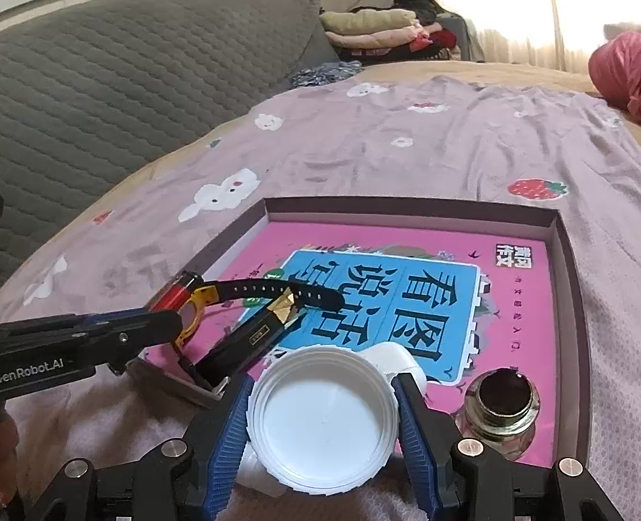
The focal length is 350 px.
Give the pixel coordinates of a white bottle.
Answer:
(256,468)

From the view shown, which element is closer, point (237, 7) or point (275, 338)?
point (275, 338)

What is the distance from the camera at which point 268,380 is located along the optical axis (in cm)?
10.9

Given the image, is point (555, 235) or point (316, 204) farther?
point (316, 204)

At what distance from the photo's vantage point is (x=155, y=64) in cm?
80.5

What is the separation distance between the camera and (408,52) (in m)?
1.568

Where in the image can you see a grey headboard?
(51,92)

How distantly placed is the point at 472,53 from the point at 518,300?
2.674 metres

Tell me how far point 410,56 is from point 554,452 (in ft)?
6.282

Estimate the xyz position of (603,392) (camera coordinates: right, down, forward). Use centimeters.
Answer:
(16.1, 7.0, 13.6)

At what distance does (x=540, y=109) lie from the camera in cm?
54.8

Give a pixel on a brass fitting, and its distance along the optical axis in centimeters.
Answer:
(500, 406), 12.4 centimeters

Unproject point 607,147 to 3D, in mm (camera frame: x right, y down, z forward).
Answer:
(439, -189, 379)

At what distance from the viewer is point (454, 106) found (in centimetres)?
62.7

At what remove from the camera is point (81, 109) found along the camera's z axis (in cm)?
63.3

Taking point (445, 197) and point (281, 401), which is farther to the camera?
point (445, 197)

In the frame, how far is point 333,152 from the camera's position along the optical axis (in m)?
0.541

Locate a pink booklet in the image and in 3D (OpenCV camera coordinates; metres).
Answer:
(517,300), at (0.138, 0.025, 0.213)

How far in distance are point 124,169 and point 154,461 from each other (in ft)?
2.865

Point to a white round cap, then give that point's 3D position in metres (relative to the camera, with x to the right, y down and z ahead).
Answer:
(324, 423), at (0.001, 0.052, 0.103)

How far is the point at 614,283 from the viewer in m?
0.201

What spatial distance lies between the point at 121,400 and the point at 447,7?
9.633 feet
